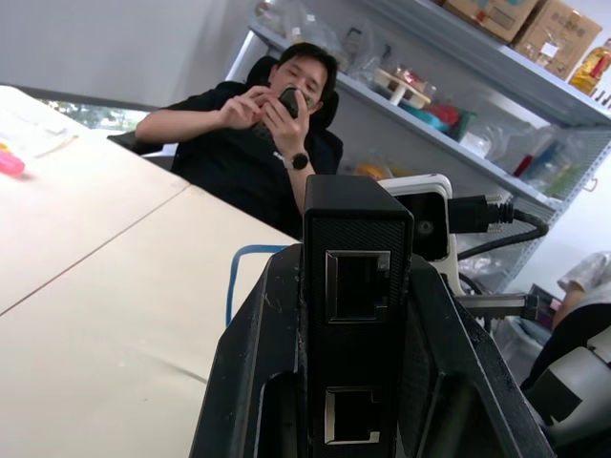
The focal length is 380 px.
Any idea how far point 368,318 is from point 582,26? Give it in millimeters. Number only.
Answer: 1856
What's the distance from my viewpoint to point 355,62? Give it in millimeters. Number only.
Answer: 1594
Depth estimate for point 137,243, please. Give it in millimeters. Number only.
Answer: 474
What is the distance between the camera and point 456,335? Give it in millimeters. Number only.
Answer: 64
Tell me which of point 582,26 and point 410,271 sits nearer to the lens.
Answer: point 410,271
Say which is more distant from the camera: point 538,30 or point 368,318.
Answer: point 538,30
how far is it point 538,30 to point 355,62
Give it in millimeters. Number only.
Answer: 700
